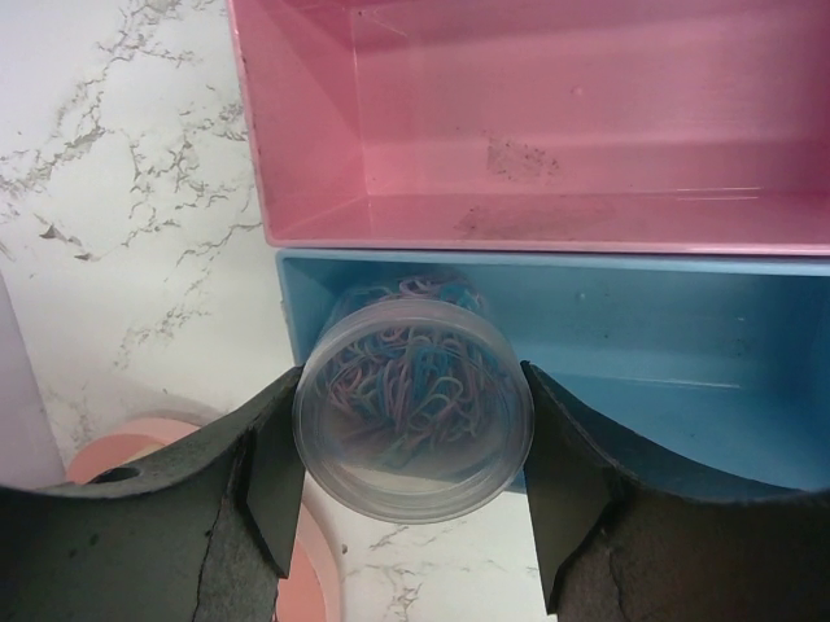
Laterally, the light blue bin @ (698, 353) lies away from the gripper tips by 10.5 centimeters right.
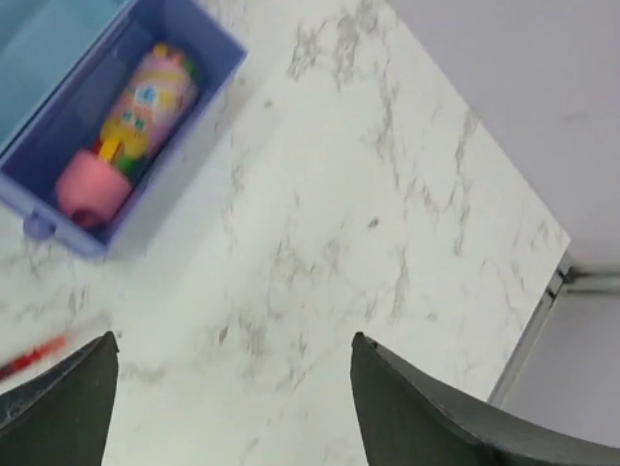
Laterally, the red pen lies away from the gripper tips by 15.1 centimeters left.
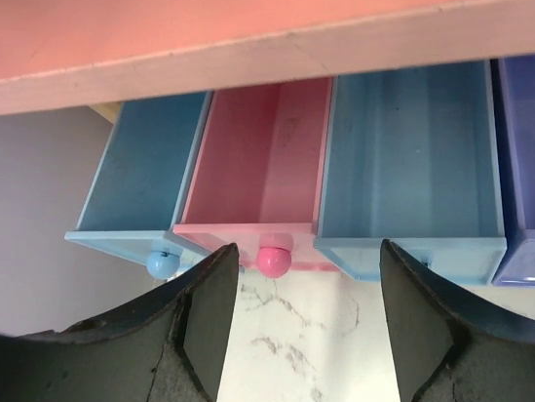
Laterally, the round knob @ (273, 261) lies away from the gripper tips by 1.8 centimeters left.
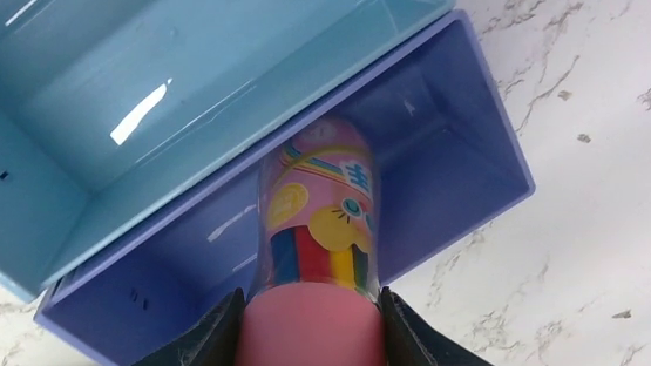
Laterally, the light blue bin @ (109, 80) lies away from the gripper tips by 8.5 centimeters left.
